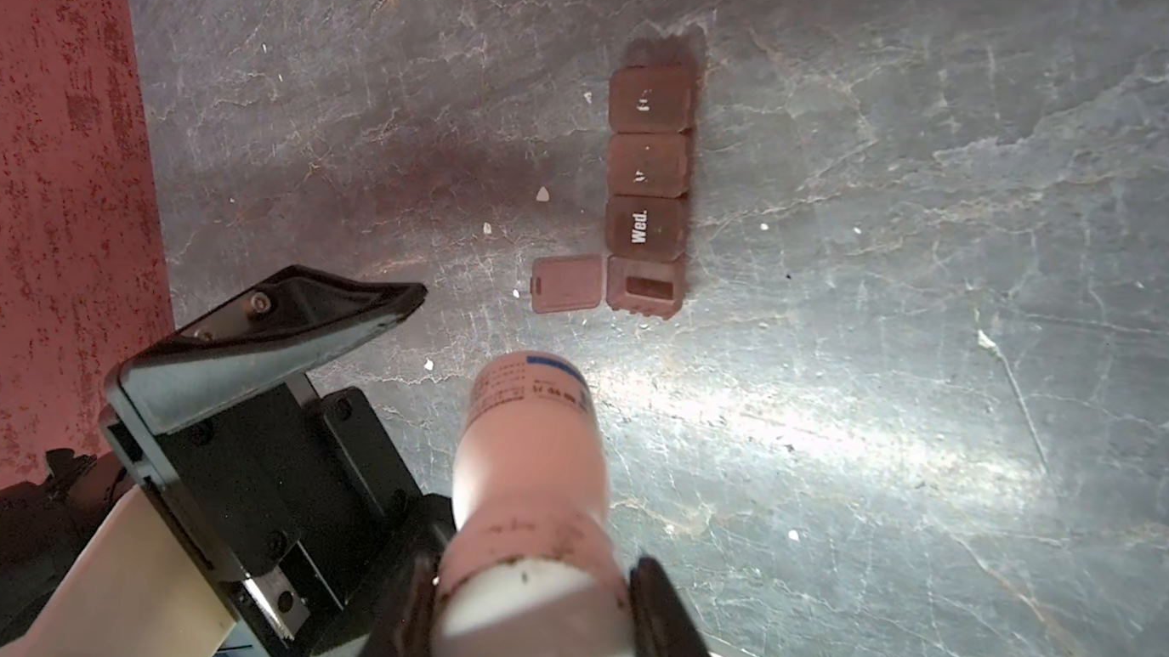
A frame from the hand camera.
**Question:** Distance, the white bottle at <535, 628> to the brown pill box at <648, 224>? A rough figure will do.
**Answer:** 22 cm.

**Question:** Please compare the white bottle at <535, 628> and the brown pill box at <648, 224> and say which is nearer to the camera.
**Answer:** The white bottle.

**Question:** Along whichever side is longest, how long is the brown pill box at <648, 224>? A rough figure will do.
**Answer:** 4 cm.

